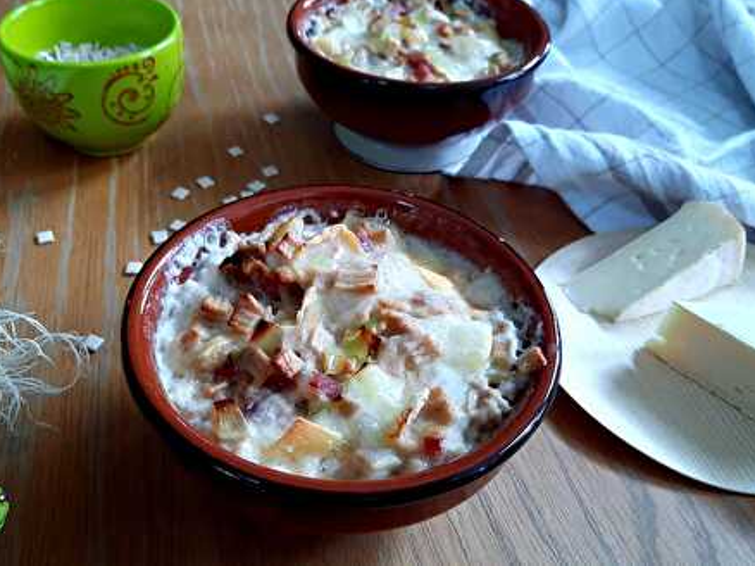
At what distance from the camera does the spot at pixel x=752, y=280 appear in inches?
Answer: 21.8
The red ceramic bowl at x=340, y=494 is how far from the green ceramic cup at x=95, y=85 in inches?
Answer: 10.2
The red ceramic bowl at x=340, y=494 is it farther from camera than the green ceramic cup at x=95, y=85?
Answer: No.
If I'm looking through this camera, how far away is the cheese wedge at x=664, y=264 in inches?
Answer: 21.0
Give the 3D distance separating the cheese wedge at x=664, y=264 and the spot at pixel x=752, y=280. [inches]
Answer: 2.0
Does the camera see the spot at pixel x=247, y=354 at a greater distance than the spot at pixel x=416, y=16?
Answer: No.
